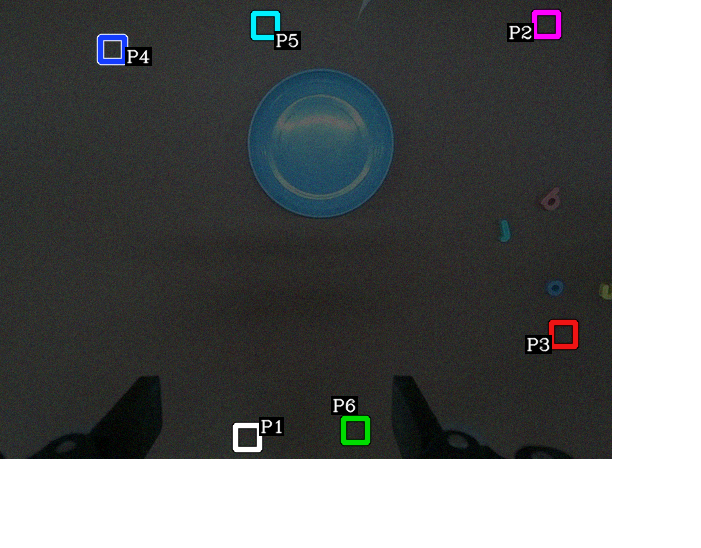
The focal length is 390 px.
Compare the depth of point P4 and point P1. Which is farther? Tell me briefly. Looks like point P1.
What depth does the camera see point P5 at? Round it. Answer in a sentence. It's about 0.53 m away.
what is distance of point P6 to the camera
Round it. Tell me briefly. Approximately 0.64 m.
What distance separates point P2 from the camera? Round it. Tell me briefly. Roughly 0.53 m.
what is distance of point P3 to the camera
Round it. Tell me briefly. Maybe 0.62 m.
